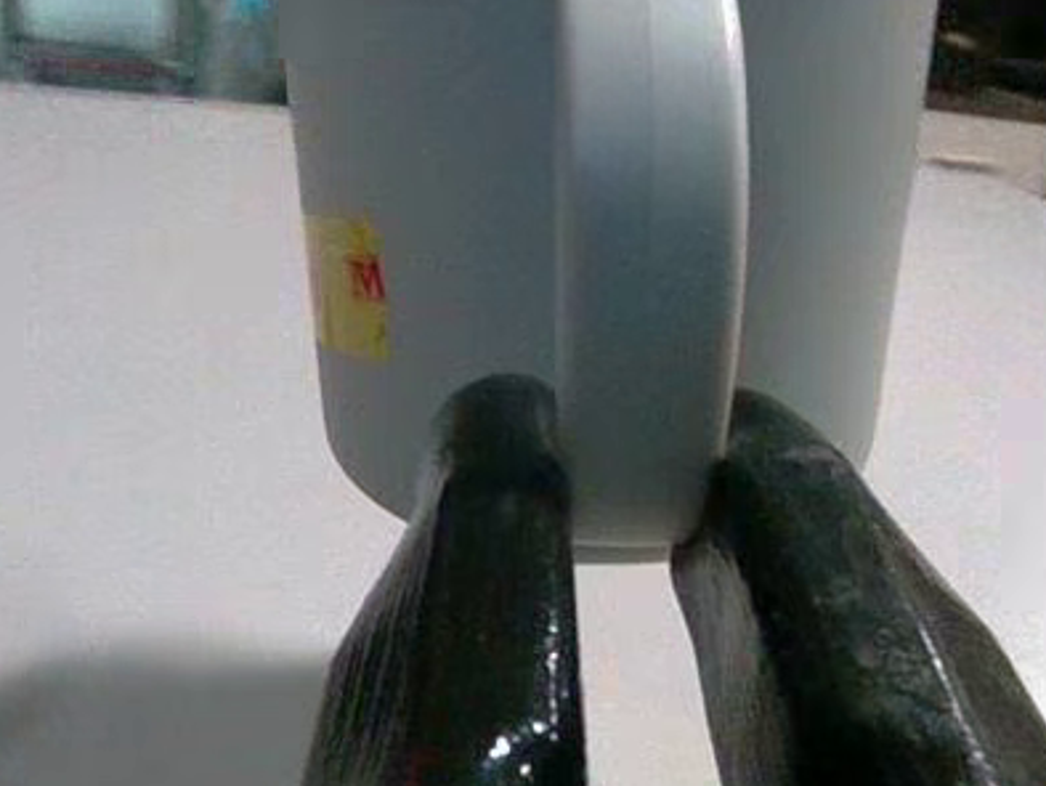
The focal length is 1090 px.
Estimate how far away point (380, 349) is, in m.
0.13
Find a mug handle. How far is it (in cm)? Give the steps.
Location: (646, 224)
Endpoints: (556, 242), (744, 246)
Span in pixels = sqrt((744 - 556)**2 + (246 - 242)**2) = 188 px
Real span ~ 1.4 cm
Depth = focal length * real span / span in pixels = 1090 * 1.4 / 188 = 8.1 cm
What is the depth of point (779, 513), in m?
0.08
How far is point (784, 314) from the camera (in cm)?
12.2
